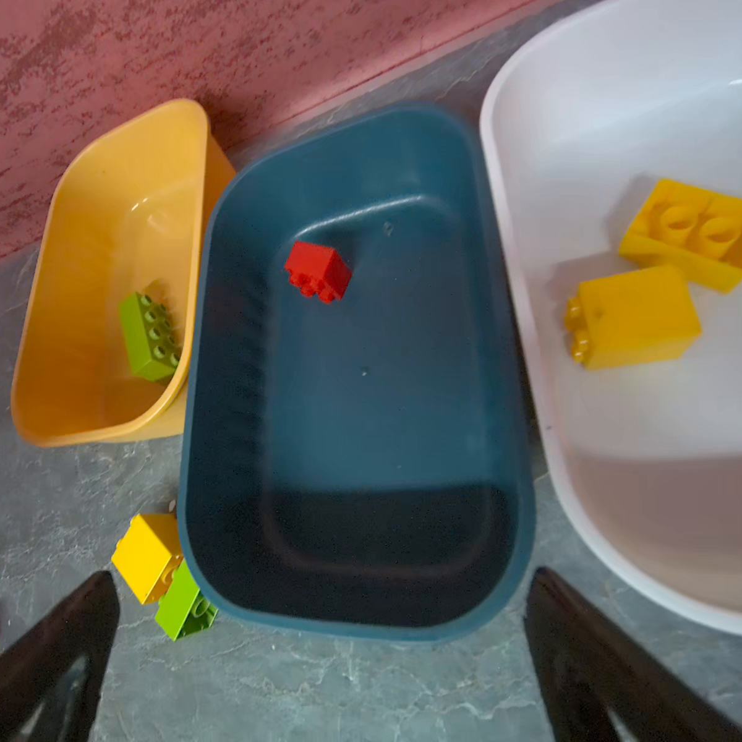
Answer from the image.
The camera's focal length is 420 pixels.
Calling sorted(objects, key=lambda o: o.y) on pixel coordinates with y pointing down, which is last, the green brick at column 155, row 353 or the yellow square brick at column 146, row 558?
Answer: the yellow square brick
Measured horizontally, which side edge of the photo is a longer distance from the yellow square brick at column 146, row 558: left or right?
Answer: right
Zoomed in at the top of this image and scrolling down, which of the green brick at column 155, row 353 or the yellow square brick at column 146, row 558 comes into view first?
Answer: the green brick
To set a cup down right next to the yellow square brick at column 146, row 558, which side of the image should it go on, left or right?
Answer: left
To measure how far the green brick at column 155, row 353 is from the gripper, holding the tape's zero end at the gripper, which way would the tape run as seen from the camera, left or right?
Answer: left
